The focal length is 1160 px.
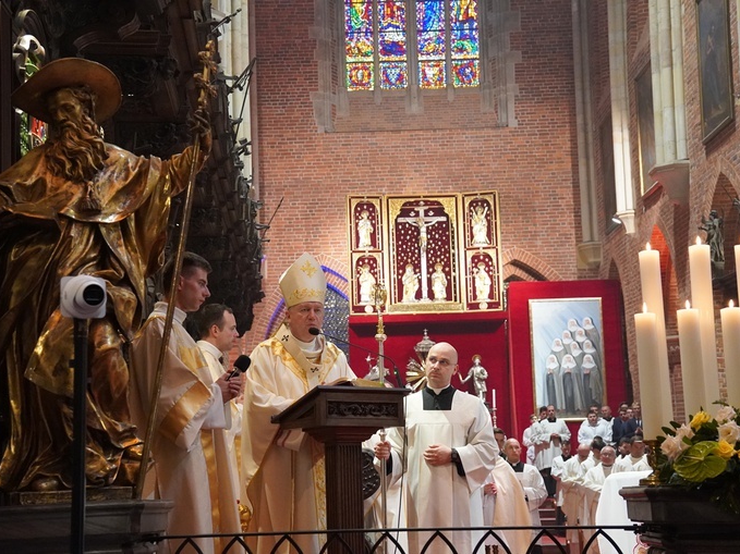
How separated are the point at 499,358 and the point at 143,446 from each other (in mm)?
17755

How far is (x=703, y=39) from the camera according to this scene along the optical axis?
15660 millimetres

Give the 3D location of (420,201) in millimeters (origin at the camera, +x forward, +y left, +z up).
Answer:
(22229, -958, 1437)

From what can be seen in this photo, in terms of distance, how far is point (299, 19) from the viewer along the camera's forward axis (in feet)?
77.5

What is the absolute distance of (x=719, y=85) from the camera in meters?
15.0

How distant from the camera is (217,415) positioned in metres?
4.99

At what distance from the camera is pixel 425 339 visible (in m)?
20.4

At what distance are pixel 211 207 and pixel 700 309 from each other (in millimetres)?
8088

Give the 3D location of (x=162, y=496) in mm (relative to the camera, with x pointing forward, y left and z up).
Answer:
(4910, 876, -931)

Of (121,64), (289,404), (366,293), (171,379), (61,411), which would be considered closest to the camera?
(61,411)

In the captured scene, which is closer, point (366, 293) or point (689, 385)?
point (689, 385)

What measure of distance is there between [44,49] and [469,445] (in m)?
3.55

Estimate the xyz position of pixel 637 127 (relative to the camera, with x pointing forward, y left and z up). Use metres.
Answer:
(20.06, -4.60, 2.57)

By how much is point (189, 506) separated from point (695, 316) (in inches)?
87.6

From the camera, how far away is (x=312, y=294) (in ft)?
21.4

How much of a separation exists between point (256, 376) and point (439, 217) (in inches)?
636

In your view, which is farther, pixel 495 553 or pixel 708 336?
pixel 495 553

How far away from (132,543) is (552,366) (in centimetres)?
1749

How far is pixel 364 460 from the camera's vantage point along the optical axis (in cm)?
674

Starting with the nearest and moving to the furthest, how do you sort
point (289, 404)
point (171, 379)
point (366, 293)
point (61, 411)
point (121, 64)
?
point (61, 411), point (171, 379), point (289, 404), point (121, 64), point (366, 293)

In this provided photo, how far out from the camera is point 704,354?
440 cm

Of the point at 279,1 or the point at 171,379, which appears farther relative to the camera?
the point at 279,1

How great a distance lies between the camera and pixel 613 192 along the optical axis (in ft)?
70.8
